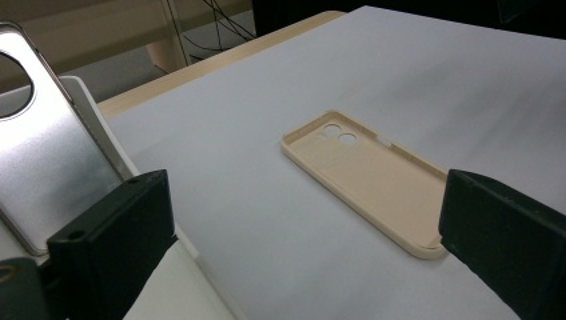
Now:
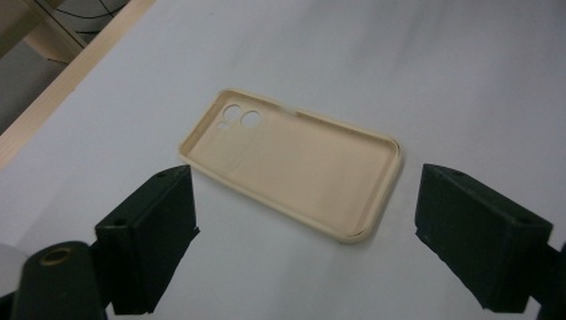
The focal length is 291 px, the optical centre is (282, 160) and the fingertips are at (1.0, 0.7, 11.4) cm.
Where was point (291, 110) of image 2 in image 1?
[388, 142]
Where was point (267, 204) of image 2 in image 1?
[348, 203]
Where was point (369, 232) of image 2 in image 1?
[440, 254]
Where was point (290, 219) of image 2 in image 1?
[366, 220]
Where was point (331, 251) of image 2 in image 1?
[398, 258]
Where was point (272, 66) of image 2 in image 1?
[377, 108]
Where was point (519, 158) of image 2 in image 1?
out of view
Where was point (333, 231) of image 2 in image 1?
[405, 238]
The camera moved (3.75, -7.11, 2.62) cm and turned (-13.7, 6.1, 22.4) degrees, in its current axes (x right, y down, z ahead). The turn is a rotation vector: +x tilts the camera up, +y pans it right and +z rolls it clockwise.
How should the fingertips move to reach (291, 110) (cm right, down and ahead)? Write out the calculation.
Same point in image 1: (388, 142)
Lens distortion: small
Without the rotation = (388, 142) rotated by (13.7, -6.1, -22.4) degrees = (331, 38)
Shift in y = 38 - 110 = -72 px
Pixels from centre = 38 - 160 = -122 px
Depth = (focal length × move down - pixels from centre × move ahead) / shift = (291 × (-7.11) - (-122) × 2.62) / (-72) = (-2069.01 - (-319.64)) / (-72) = -1749.37 / (-72) = 24.3 cm
Right of the camera = (x - centre x) × depth / focal length = (291 - 282) × 24.3 / 291 = 0.8 cm
Down from the camera = (y - centre y) × depth / focal length = (110 - 160) × 24.3 / 291 = -4.2 cm
From the fingertips = (right, down, depth) - fingertips = (0.8, -4.2, 24.3) - (1.0, 0.7, 11.4) = (-0.2, -4.9, 12.9) cm
Would the fingertips close on that exact spot? no
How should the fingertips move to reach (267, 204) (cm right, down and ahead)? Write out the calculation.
Same point in image 1: (348, 203)
Lens distortion: small
Without the rotation = (348, 203) rotated by (13.7, -6.1, -22.4) degrees = (315, 113)
Shift in y = 113 - 204 = -91 px
Pixels from centre = 113 - 160 = -47 px
Depth = (focal length × move down - pixels from centre × move ahead) / shift = (291 × (-7.11) - (-47) × 2.62) / (-91) = (-2069.01 - (-123.14)) / (-91) = -1945.87 / (-91) = 21.4 cm
Right of the camera = (x - centre x) × depth / focal length = (267 - 282) × 21.4 / 291 = -1.1 cm
Down from the camera = (y - centre y) × depth / focal length = (204 - 160) × 21.4 / 291 = 3.2 cm
From the fingertips = (right, down, depth) - fingertips = (-1.1, 3.2, 21.4) - (1.0, 0.7, 11.4) = (-2.1, 2.5, 10.0) cm
Would the fingertips close on that exact spot? no
